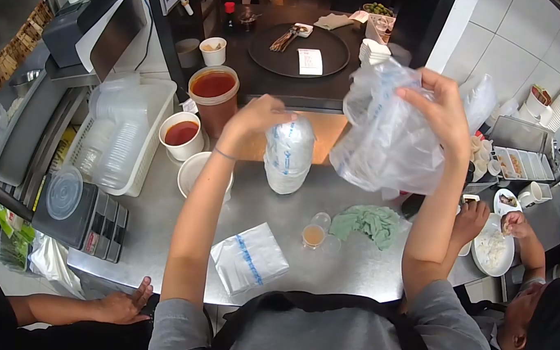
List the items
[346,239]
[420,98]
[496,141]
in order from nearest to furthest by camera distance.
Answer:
[420,98] < [346,239] < [496,141]

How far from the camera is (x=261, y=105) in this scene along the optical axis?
0.388m

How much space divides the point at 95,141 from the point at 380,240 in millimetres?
847

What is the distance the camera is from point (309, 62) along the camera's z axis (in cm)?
81.8

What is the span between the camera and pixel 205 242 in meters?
0.346

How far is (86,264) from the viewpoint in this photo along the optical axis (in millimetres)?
546

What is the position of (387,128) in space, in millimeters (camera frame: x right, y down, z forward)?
(134, -57, 292)

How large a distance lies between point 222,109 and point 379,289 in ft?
2.039

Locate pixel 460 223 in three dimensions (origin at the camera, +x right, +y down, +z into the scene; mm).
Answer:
(426, 126, 479)

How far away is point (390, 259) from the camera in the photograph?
0.584m

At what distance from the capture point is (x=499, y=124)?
2.281 ft

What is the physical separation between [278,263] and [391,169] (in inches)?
15.05

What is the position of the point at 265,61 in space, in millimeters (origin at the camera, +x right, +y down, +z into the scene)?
(-61, -424, 876)

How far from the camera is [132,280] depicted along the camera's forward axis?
1.778 ft

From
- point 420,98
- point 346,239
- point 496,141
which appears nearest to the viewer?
point 420,98

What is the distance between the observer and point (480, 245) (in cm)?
58.1

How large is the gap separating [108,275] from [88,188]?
0.263 meters

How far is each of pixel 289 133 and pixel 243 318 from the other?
0.994ft

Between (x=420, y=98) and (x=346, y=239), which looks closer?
(x=420, y=98)

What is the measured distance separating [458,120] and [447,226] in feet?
0.519

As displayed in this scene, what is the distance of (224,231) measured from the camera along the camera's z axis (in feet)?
2.121
